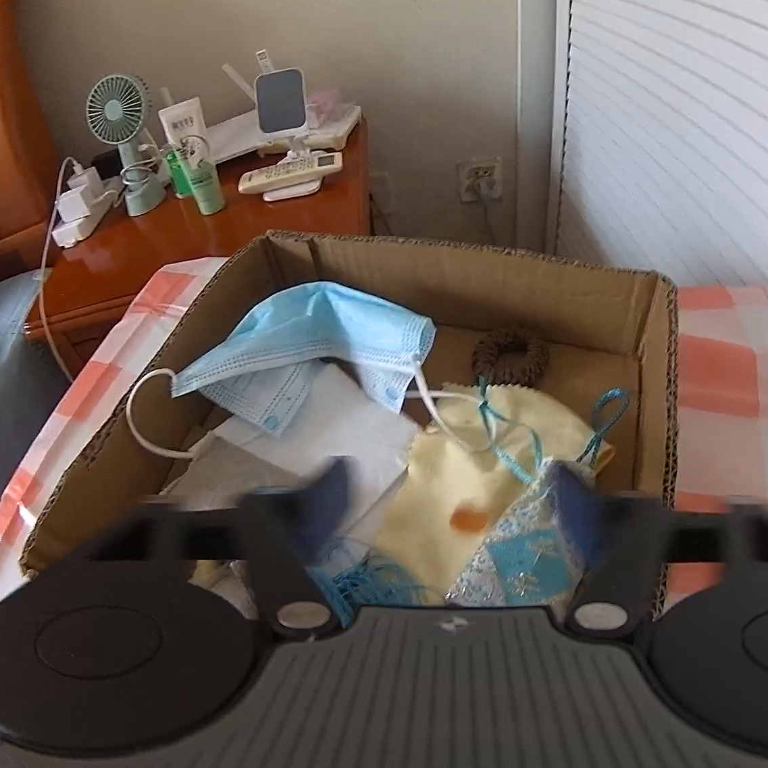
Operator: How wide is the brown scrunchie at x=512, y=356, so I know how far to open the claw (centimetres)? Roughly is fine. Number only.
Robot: 4
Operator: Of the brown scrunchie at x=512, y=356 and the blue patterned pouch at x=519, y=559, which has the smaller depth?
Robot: blue patterned pouch
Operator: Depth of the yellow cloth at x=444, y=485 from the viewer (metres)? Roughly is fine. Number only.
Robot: 0.23
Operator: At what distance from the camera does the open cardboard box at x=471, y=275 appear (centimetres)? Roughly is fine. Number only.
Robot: 28
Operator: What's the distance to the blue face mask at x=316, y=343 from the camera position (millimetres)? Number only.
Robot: 270
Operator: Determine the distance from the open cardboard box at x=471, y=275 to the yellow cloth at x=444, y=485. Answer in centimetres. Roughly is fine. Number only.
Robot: 12
